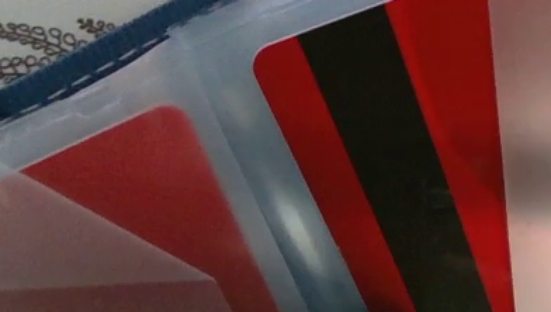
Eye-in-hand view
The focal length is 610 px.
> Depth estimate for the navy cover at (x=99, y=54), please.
7.8 cm
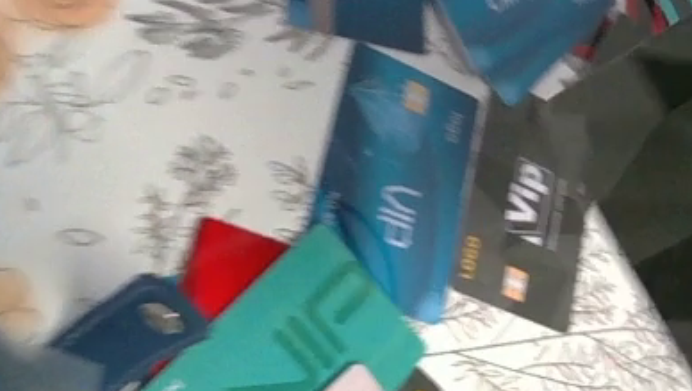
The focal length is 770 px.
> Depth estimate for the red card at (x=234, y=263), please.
22.7 cm
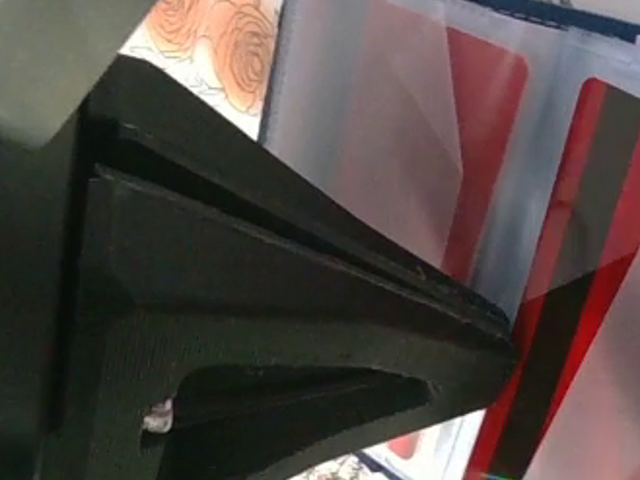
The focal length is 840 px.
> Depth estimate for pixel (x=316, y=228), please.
12.4 cm
